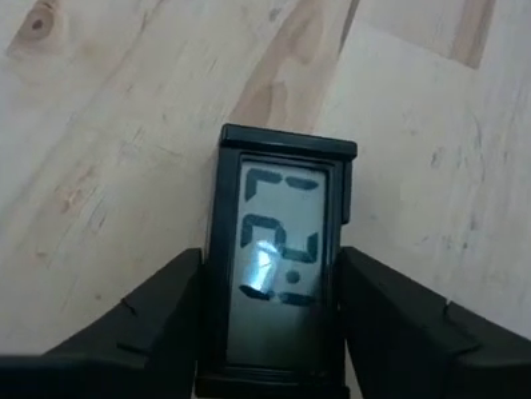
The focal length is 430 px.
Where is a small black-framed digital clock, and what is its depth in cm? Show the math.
Position in the image: (282, 271)
Endpoints: (206, 260), (333, 268)
Size in the image = √((333 − 206)² + (268 − 260)²) = 127 px
Real size ≈ 3.0 cm
Distance from the camera = focal length × real size / size in the image = 430 × 3.0 / 127 = 10.2 cm
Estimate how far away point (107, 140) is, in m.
0.12
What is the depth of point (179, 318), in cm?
7.3
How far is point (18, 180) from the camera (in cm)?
11.1
